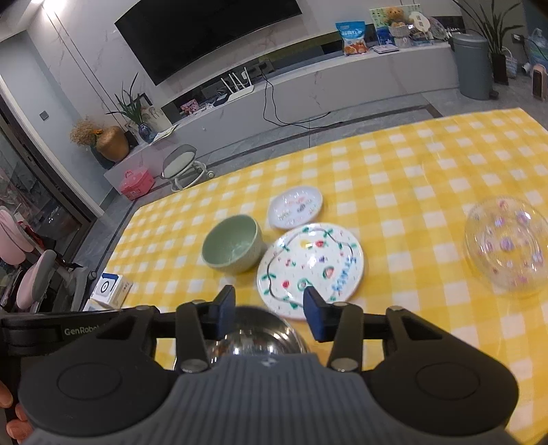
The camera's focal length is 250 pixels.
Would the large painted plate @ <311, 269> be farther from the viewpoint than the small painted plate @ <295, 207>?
No.
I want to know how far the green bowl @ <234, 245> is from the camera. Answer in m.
0.402 metres.
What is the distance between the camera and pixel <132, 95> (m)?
1.716 metres.
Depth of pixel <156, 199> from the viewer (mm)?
1746 millimetres.
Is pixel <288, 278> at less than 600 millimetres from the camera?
Yes.
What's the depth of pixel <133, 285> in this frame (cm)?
48.0 centimetres.
